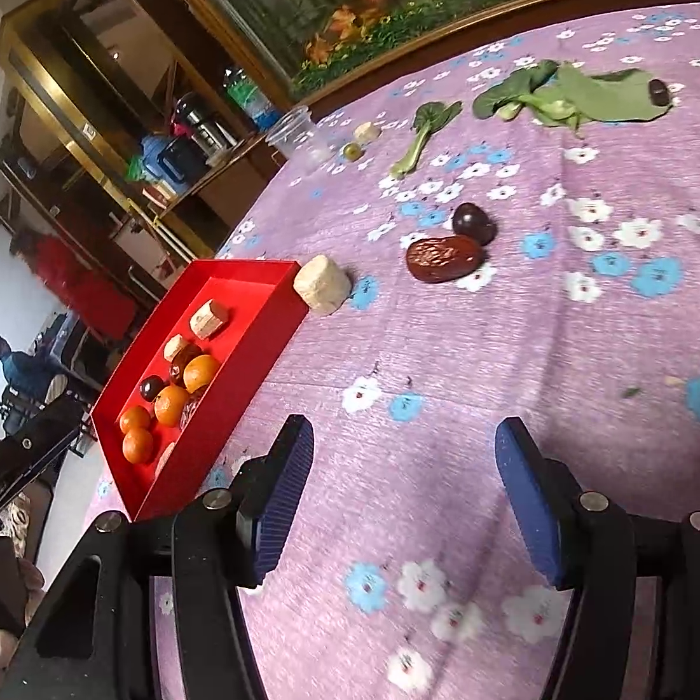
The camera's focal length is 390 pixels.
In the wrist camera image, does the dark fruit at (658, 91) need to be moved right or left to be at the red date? left
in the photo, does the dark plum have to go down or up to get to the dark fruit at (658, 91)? up
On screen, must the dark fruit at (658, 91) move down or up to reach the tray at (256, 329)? down
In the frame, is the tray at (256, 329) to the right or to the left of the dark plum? left
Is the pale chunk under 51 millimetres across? yes
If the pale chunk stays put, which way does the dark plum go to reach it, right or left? left
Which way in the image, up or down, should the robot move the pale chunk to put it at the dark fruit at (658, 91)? up
